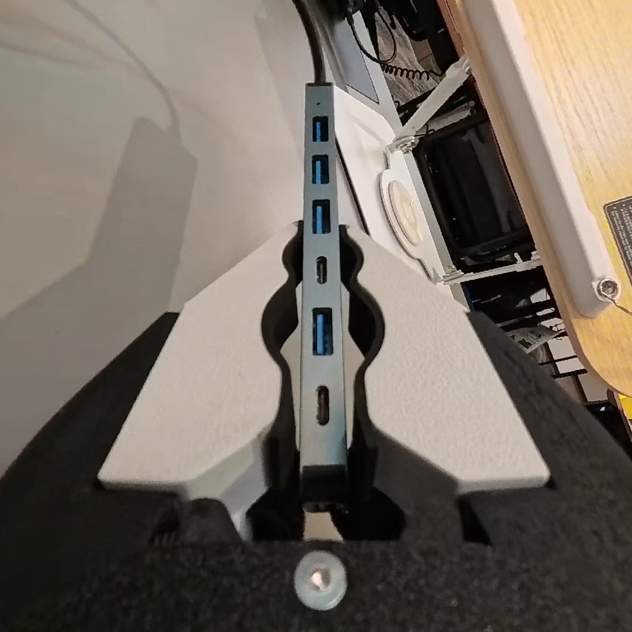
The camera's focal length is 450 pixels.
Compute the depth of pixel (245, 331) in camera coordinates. It's roughly 3.6 in from the lens.
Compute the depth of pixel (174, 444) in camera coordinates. It's roughly 2.8 in from the lens.
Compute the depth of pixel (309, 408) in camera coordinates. It's roughly 3.8 in from the lens.
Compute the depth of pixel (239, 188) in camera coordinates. It's roughly 8.3 in from the lens.
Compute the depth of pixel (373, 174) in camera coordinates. It's roughly 14.4 in from the lens.
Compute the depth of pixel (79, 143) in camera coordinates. It's roughly 5.7 in from the lens.
